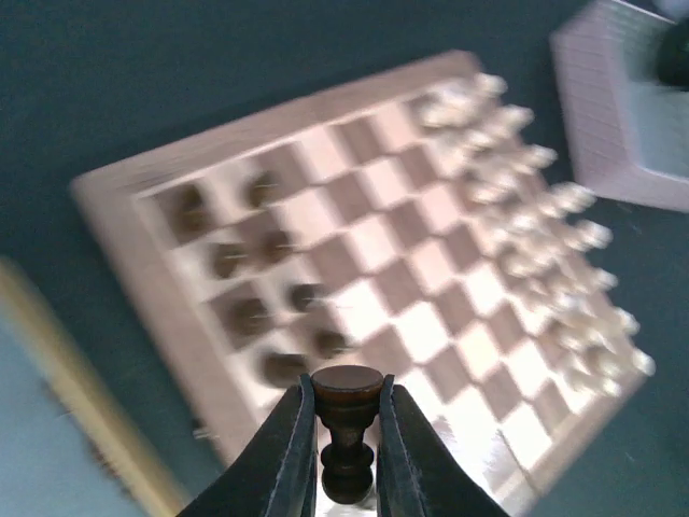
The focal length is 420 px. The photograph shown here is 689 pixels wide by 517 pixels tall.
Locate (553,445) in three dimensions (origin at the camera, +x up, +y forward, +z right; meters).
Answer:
(-0.121, 0.274, 0.136)

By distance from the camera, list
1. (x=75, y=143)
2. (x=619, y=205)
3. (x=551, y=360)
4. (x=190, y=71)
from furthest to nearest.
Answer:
1. (x=619, y=205)
2. (x=551, y=360)
3. (x=190, y=71)
4. (x=75, y=143)

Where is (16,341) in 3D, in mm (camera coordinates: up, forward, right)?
(-38, 198, -157)

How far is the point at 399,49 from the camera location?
0.329m

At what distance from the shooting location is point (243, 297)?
8.63 inches

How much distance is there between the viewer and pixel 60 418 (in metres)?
0.198

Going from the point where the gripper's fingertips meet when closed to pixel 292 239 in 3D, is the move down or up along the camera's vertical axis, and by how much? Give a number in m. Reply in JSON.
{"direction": "up", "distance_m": 0.045}

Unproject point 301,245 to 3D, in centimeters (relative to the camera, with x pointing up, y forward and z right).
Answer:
(0.9, 23.7, -2.5)

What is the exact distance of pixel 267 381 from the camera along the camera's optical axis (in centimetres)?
21.5

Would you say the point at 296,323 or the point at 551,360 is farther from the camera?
the point at 551,360

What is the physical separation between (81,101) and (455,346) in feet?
0.851

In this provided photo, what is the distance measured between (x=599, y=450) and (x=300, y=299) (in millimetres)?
264

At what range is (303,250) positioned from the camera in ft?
0.777

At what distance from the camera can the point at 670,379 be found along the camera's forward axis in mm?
364

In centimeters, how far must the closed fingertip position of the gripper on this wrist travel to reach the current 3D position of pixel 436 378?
16.9

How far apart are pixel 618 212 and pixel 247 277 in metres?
0.349

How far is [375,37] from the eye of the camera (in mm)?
322

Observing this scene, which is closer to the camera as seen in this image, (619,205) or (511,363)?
(511,363)

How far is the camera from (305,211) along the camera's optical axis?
0.795 ft

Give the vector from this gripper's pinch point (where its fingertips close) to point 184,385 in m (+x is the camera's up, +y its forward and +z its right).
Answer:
(-0.026, 0.105, -0.078)

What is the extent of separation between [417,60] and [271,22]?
4.58 inches

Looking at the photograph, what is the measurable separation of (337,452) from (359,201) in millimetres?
188

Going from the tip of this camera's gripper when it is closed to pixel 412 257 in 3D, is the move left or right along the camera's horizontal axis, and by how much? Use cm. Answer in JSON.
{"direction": "right", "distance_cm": 4.1}

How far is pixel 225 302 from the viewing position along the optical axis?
216mm

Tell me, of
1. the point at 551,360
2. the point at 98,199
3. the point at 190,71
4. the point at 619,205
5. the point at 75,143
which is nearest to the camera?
the point at 98,199

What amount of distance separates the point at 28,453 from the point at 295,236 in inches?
6.36

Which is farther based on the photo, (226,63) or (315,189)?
(226,63)
